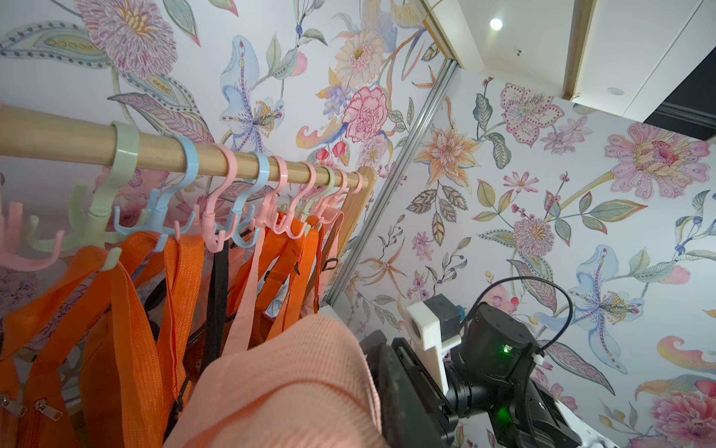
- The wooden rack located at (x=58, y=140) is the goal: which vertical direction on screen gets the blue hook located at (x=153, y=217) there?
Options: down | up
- up
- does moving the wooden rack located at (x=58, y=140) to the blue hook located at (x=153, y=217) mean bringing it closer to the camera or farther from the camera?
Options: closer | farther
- farther
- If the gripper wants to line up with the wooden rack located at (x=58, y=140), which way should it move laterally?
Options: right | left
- left
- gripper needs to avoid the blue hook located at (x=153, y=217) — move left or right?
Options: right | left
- right
